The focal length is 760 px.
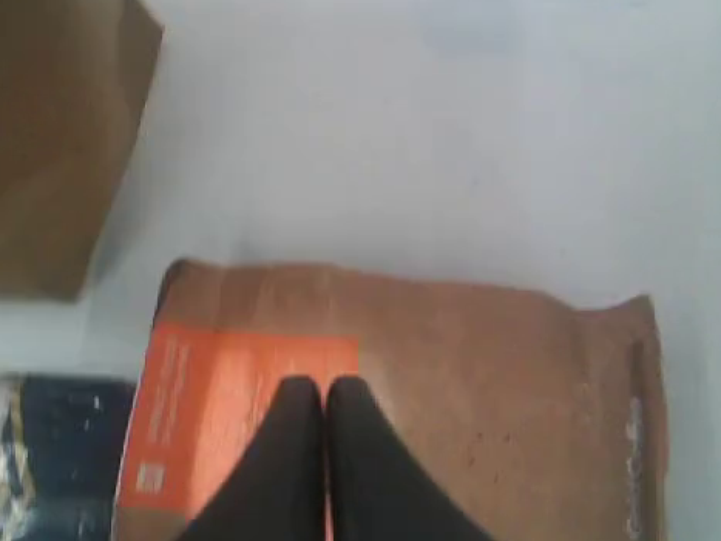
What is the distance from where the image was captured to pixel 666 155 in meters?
0.359

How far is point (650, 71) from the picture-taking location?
0.376 metres

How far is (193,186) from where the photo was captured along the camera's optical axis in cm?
33.8

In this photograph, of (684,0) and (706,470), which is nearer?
(706,470)

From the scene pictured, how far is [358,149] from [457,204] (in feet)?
0.170

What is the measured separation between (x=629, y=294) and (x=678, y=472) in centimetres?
7.3

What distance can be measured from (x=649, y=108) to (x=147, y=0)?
0.249m

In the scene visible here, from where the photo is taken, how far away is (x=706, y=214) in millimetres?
349

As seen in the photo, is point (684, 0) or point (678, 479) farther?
point (684, 0)

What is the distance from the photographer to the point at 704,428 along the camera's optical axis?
12.34 inches

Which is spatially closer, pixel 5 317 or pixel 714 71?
pixel 5 317

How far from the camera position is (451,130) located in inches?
14.07

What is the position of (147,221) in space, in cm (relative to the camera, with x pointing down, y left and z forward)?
(-2.1, 9.4, 33.0)

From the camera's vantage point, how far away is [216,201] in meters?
0.336

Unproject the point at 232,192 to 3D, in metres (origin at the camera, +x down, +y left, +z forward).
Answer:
(-0.035, 0.058, 0.338)

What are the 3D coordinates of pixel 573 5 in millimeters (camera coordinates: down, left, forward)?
(-133, -106, 389)

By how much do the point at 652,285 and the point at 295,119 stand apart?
173 mm

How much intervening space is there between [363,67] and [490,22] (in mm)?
69

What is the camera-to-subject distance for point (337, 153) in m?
0.349

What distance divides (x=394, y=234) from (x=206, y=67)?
0.125m

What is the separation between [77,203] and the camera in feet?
0.944
